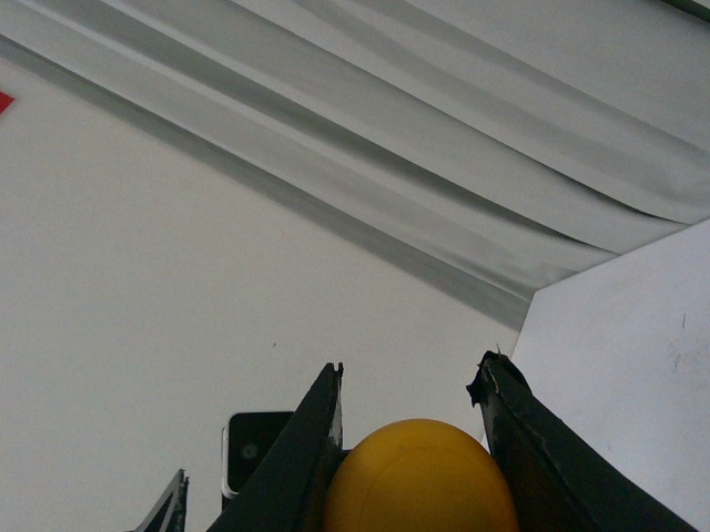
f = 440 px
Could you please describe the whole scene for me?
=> A rounded orange-yellow object sits between two dark gripper fingers at the bottom of the view. Behind it are a plain pale surface, draped grey fabric running diagonally across the top, and a white panel on the right. A black rectangular item with a light rim is partly visible at the lower left.
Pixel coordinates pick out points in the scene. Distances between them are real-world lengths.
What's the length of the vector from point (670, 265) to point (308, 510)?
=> 24.8 inches
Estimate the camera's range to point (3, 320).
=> 28.9 inches
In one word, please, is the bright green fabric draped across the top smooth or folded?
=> Grey
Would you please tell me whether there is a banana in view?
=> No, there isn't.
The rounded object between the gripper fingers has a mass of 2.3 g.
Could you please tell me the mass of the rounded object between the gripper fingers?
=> 2.3 g
